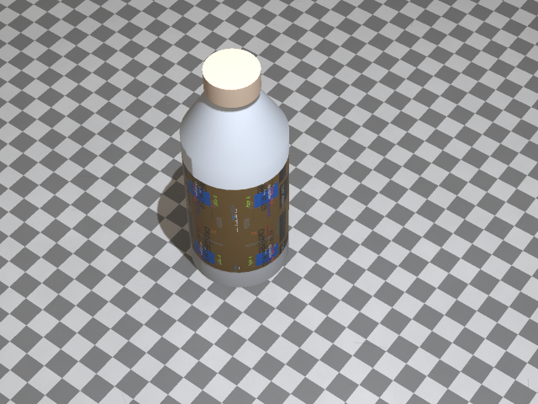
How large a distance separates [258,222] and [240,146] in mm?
59

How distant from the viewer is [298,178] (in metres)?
0.765

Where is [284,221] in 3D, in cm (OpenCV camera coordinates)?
(0.9, 1.1, 69.1)

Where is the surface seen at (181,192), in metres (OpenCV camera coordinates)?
(-0.055, -0.006, 0.758)

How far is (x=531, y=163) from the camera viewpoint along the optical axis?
77.1 cm

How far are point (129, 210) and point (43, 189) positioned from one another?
58mm

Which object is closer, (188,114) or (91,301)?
(188,114)

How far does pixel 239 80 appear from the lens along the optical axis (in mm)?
608

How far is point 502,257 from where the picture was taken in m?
0.724

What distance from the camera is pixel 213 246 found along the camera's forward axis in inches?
26.97

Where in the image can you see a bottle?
(236, 173)

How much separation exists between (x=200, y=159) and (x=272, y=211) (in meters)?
0.059

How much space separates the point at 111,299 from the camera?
2.318 feet

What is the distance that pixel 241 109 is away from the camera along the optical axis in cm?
61.9

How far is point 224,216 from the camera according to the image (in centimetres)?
66.0

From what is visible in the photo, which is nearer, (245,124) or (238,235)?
(245,124)

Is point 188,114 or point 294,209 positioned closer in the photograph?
point 188,114

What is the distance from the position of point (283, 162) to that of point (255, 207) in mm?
30
